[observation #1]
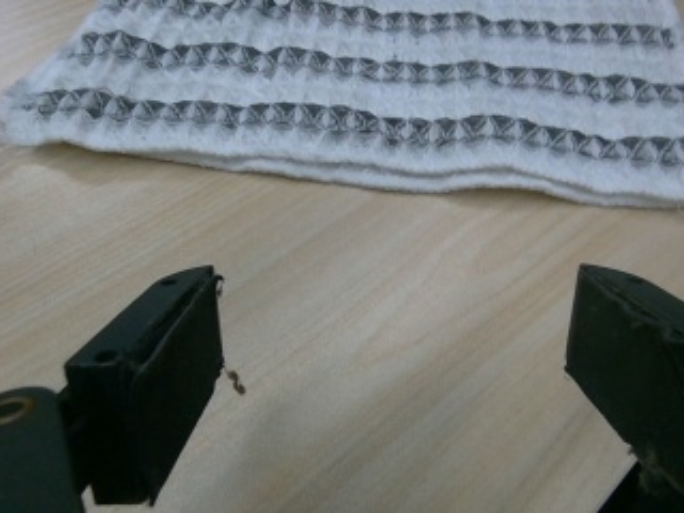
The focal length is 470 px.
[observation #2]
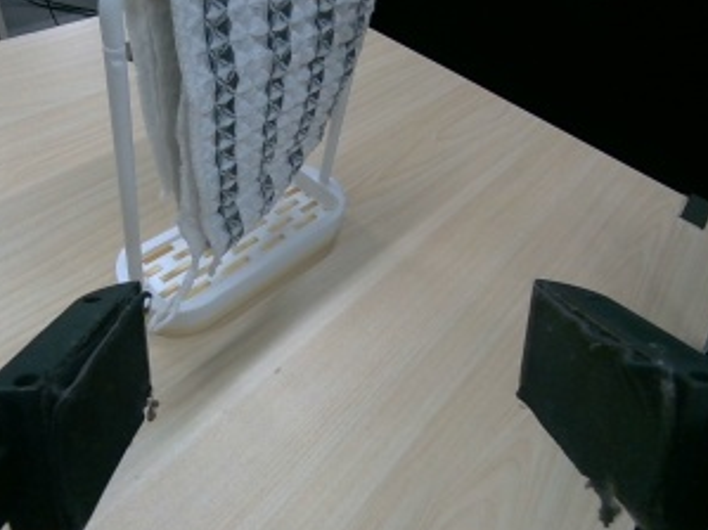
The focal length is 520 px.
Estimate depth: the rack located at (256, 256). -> 30.5 cm
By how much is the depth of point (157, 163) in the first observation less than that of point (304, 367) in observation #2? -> 12.0 cm
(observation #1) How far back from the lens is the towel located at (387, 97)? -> 18.6 cm
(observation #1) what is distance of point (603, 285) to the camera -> 8.1 cm
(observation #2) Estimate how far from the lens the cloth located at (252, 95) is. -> 20.7 cm
